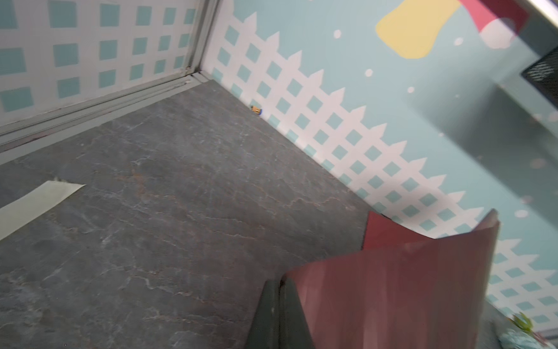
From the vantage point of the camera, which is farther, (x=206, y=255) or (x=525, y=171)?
(x=525, y=171)

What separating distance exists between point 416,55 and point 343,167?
0.881ft

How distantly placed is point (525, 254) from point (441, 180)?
0.284 metres

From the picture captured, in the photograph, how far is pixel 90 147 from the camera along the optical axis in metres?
0.264

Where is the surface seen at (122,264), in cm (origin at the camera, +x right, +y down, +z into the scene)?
(-15.7, 8.4, 21.5)

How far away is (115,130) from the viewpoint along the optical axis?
0.969 ft

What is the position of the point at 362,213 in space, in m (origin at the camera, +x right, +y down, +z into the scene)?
(0.197, 0.085, 0.505)

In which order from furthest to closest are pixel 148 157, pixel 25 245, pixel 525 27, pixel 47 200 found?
pixel 525 27
pixel 148 157
pixel 47 200
pixel 25 245

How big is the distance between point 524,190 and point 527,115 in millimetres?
162

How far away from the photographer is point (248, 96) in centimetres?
54.6

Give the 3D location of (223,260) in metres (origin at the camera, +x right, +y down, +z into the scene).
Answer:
(-0.070, 0.100, 0.270)

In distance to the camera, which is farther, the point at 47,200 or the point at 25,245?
the point at 47,200

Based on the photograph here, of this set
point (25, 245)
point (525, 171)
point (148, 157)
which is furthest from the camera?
point (525, 171)

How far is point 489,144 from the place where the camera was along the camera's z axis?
441mm

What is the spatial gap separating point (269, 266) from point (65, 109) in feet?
1.236

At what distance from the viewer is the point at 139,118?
0.327 metres

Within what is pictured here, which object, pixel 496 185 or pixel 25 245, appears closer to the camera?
pixel 25 245

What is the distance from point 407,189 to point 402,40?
317mm

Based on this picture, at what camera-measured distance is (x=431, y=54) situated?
397 mm

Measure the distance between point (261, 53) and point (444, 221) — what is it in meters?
0.601

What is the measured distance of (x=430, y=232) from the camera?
580 mm

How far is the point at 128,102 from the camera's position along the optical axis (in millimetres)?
356

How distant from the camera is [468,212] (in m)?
0.523
